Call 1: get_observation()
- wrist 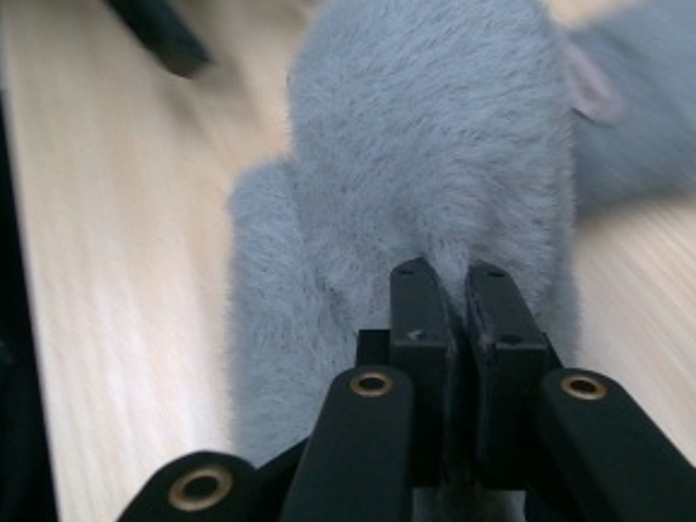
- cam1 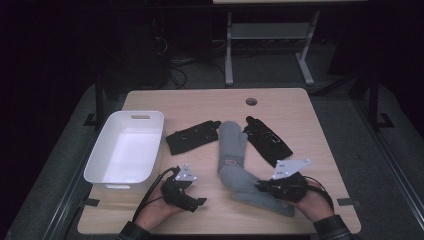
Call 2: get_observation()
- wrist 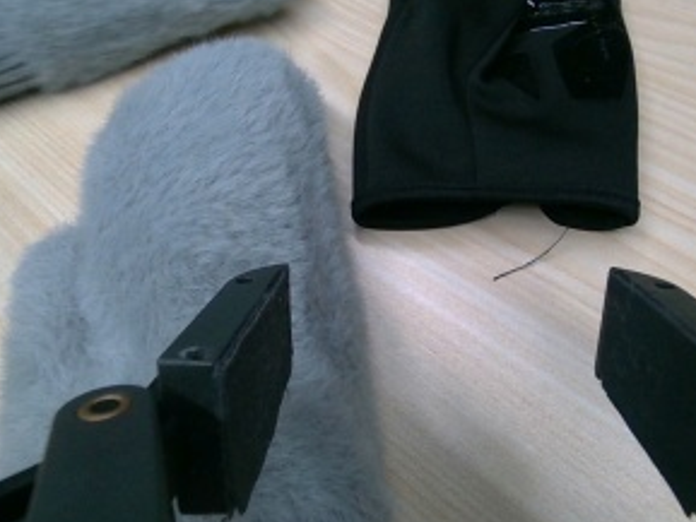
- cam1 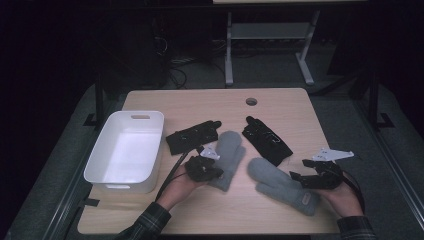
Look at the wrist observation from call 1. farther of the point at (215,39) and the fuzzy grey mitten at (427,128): point at (215,39)
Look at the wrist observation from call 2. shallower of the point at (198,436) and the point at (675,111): point at (198,436)
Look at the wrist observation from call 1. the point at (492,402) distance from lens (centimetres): 7.5
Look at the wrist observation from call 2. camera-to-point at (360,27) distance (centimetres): 22.9
